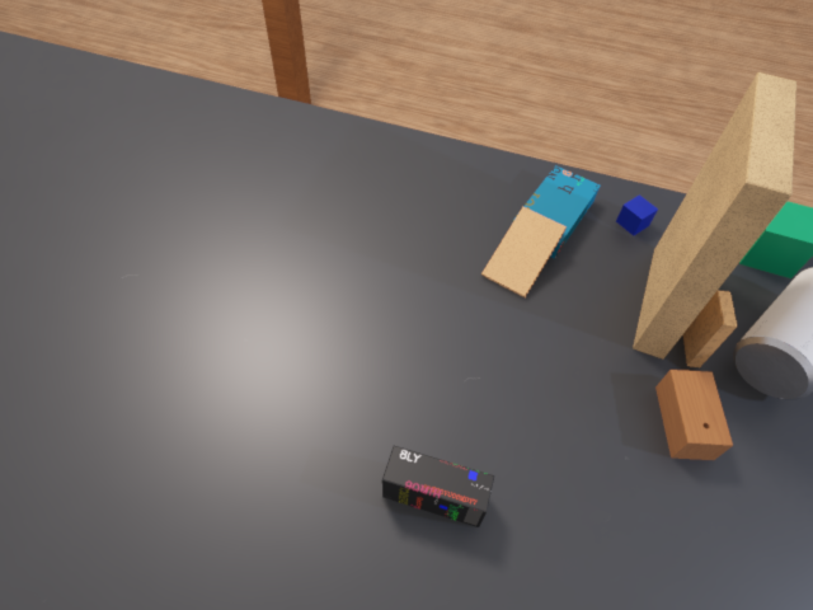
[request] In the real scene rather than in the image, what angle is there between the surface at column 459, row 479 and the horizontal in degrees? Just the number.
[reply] 0
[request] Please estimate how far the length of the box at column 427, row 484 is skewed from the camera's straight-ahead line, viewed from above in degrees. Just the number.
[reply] 76
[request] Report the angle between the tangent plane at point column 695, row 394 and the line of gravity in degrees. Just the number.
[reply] 90
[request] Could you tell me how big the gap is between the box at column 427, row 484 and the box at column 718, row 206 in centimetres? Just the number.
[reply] 20.0
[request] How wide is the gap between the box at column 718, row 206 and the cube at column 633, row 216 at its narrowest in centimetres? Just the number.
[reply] 2.6
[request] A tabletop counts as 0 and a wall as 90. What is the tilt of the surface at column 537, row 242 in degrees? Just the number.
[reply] 21
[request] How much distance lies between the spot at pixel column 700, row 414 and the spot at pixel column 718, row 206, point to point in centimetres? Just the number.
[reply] 16.8
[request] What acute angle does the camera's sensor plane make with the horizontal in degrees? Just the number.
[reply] 35
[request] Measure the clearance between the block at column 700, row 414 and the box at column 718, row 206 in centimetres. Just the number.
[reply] 2.9
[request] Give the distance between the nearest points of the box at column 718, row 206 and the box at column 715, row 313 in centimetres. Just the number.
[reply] 1.3
